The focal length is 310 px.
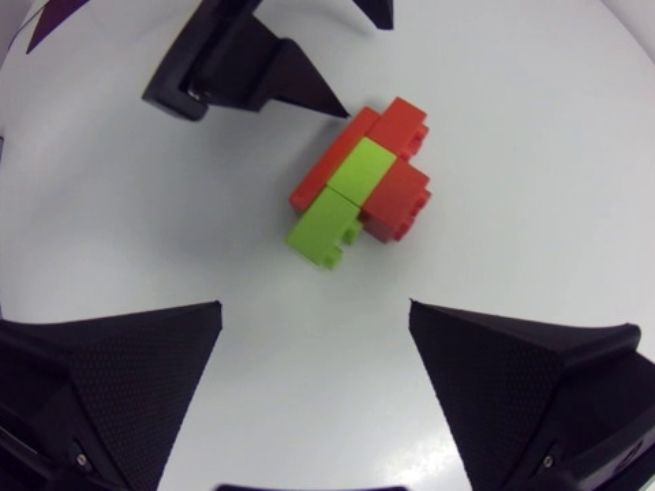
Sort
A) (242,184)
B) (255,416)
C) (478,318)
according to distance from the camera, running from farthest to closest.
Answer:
(242,184), (255,416), (478,318)

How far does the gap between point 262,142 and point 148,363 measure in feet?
0.477

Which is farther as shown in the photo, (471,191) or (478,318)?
(471,191)

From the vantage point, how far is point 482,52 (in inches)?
7.28

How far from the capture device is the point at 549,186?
0.164 metres

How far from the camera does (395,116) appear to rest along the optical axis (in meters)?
0.143

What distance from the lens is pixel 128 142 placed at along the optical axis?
0.184 meters

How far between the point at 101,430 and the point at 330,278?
129mm

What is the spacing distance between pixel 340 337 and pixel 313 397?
0.036m

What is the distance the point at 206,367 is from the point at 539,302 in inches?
7.69

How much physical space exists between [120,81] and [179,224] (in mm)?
161

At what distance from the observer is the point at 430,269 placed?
0.521ft

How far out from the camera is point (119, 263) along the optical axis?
0.167m

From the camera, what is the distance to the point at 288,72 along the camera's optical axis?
0.102 metres

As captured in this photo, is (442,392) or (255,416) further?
(255,416)

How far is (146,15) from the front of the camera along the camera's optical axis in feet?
0.710

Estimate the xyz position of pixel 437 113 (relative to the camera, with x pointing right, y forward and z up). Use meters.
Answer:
(0.070, 0.175, 0.082)

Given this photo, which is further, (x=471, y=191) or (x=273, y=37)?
(x=471, y=191)

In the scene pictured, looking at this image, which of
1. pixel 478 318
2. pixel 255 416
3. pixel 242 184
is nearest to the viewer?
pixel 478 318

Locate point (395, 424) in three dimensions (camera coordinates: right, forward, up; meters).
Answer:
(0.037, 0.145, -0.097)

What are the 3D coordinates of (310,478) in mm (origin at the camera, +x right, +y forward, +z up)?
(-9, 140, -133)

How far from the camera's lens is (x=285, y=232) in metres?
0.166

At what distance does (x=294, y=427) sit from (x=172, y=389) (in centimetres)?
9.4
